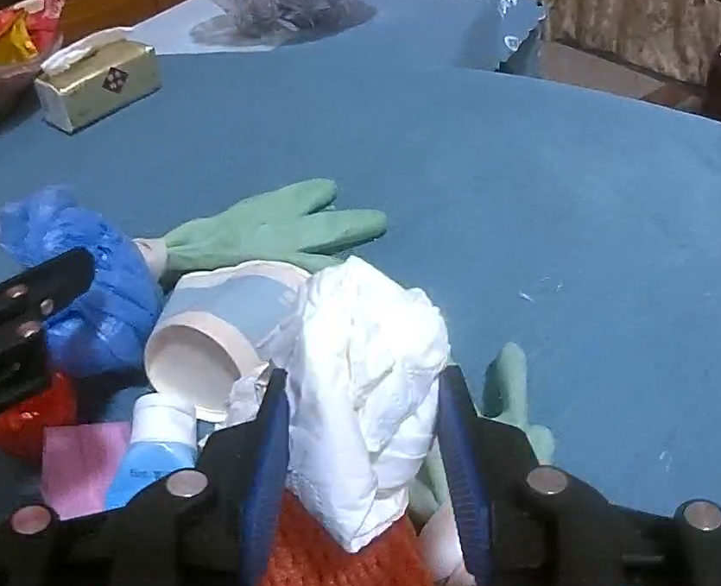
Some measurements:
Q1. How much depth separates point [706, 148] from point [334, 89]?
(A) 55 millimeters (B) 13 millimeters (C) 27 millimeters (D) 115 millimeters
A1. D

Q2. How much distance separates the camera from point [186, 536]?
(A) 47 millimeters (B) 69 millimeters
A2. B

Q3. For point [408, 177] and point [562, 246], whose distance to the camera is larger?
(A) point [562, 246] (B) point [408, 177]
A3. B

Q4. Say which is more distant from the camera: point [540, 524] or point [367, 471].
(A) point [367, 471] (B) point [540, 524]
A4. A

